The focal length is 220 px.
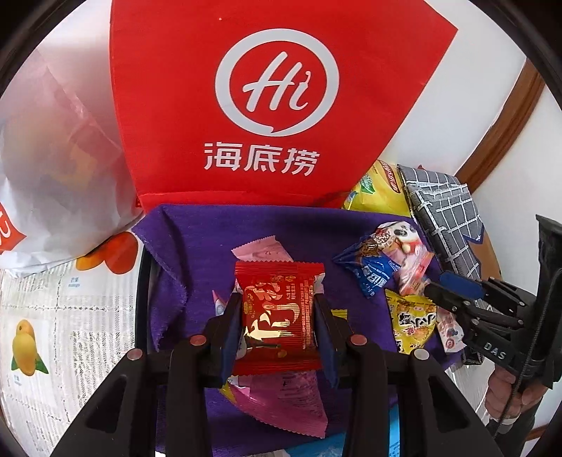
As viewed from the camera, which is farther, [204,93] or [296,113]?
[296,113]

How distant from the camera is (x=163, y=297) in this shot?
6.10 inches

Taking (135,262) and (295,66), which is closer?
(295,66)

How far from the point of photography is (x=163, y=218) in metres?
0.18

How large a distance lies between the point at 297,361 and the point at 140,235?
0.510 feet

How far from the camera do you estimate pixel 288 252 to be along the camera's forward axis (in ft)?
0.72

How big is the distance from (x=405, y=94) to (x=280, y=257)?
0.573 ft

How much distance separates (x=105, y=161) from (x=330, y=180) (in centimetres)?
22.0

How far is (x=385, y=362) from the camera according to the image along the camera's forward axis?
0.06 metres

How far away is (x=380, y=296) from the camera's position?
22.1 centimetres

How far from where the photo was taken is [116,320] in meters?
0.15

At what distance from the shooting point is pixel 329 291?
210 mm

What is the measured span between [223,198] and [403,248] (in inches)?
7.75

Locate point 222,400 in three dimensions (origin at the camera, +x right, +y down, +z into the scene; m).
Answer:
(-0.043, 0.123, 0.134)

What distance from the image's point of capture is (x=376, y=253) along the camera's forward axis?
0.22 metres

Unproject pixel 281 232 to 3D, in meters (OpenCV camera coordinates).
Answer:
(0.005, -0.013, 0.226)

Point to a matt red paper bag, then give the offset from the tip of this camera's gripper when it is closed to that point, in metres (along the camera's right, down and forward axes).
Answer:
[274, 105], offset (-0.002, -0.129, -0.004)
